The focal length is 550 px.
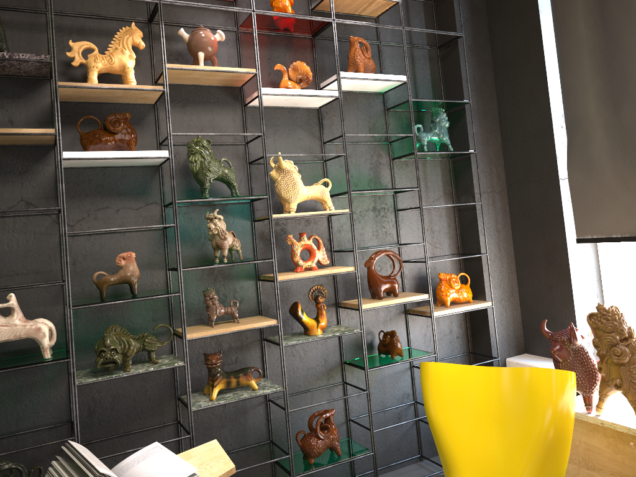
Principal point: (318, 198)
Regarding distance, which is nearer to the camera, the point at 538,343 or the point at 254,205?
the point at 254,205

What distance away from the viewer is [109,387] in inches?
107

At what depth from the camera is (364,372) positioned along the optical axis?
338 centimetres

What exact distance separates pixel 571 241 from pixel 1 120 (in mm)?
3266

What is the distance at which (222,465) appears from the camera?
227 centimetres

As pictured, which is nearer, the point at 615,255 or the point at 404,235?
the point at 404,235

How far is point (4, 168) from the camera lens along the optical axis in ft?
8.59

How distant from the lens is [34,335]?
7.92 feet

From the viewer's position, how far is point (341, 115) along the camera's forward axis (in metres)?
3.17

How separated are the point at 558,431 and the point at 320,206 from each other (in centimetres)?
176

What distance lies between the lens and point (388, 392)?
3.45m

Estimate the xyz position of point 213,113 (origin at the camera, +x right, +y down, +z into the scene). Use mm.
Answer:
(-589, -483, 3111)

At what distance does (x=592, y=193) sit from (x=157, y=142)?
251 centimetres

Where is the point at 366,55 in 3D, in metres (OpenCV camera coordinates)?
(0.29, -0.87, 3.36)

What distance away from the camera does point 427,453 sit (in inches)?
139

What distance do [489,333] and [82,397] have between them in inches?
97.5

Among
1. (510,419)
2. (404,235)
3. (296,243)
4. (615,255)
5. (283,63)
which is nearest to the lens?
(510,419)

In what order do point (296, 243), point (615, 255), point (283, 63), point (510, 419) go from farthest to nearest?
1. point (615, 255)
2. point (283, 63)
3. point (296, 243)
4. point (510, 419)

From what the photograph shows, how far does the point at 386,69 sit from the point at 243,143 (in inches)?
45.9

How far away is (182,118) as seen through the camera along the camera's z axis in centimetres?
303

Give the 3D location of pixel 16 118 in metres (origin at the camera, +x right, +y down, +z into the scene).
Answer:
(-1.46, -0.39, 2.66)

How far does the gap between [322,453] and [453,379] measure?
43.9 inches

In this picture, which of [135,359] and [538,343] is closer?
[135,359]
